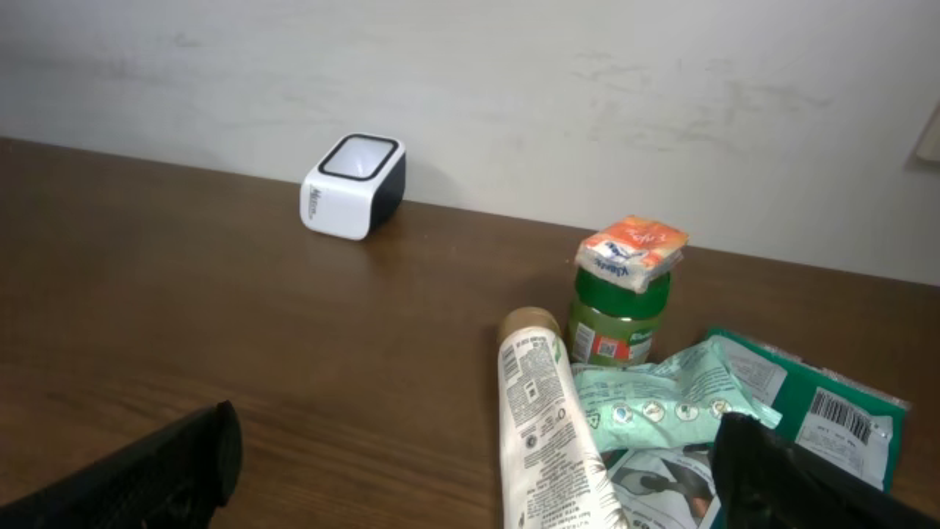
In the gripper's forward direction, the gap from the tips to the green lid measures 8.5 in.
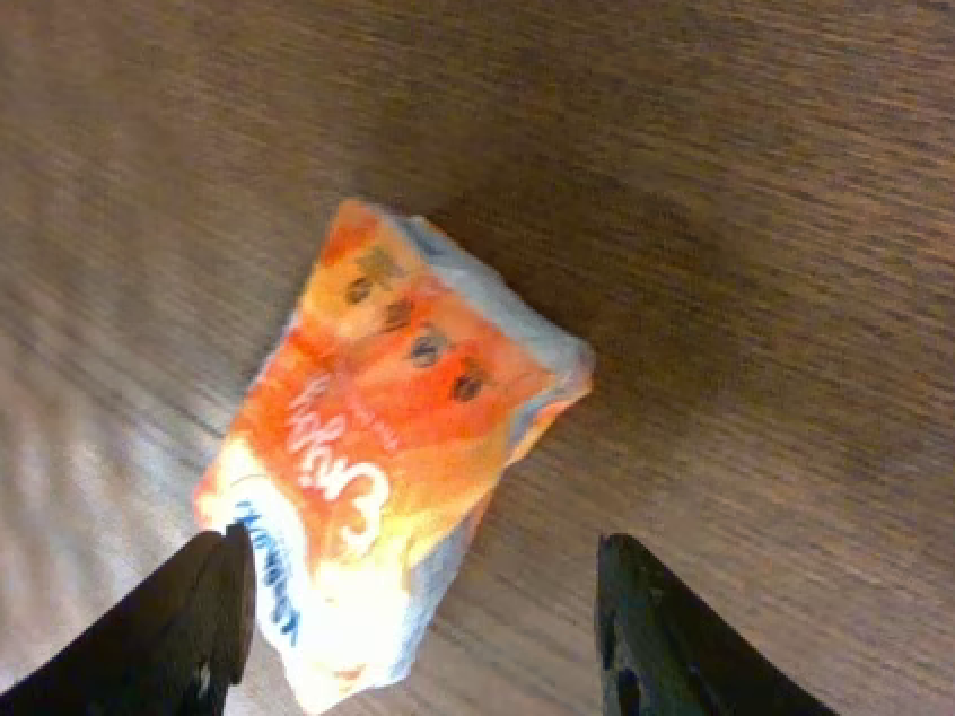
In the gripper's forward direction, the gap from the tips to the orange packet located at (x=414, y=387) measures 1.0 in.
